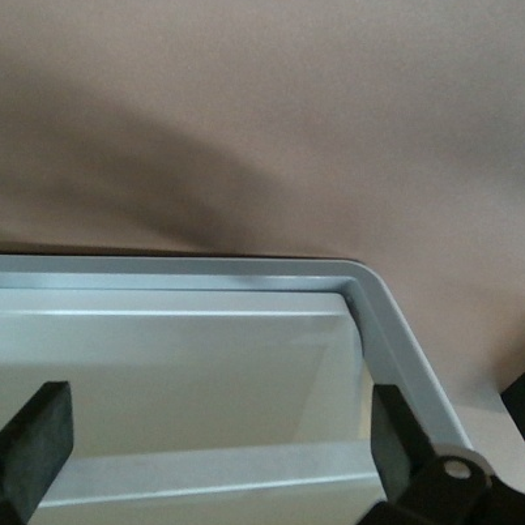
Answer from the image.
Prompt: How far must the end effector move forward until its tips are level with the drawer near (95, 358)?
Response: 0.030 m

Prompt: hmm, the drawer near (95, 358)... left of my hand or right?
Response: Left

